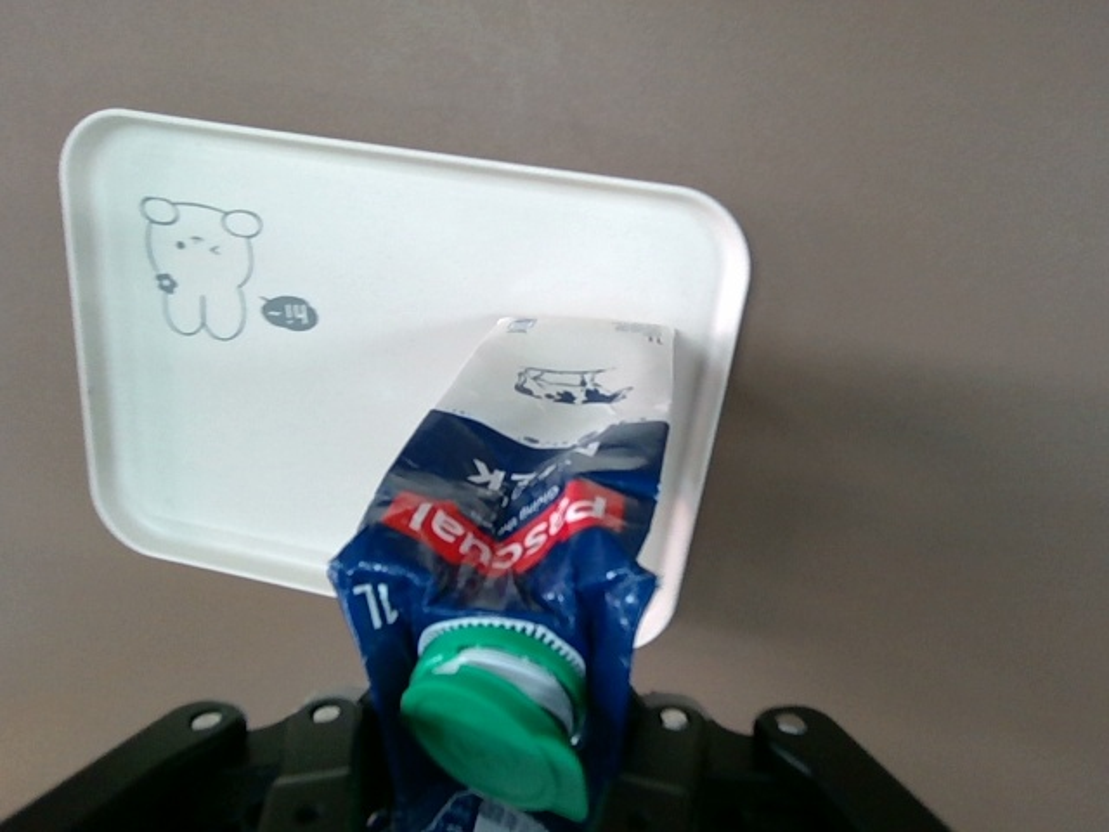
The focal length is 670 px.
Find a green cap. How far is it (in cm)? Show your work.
Pixel: (482, 683)
Edge pixels: (406, 692), (576, 727)
Apparent size = sqrt((576 - 406)**2 + (727 - 692)**2) = 174 px
Actual size ~ 2.7 cm
Distance = focal length * actual size / apparent size = 670 * 2.7 / 174 = 10.4 cm
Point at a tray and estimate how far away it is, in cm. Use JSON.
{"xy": [286, 293], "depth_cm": 30.9}
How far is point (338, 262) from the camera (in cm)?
30.2
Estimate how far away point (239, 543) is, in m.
0.354
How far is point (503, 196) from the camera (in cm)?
28.3
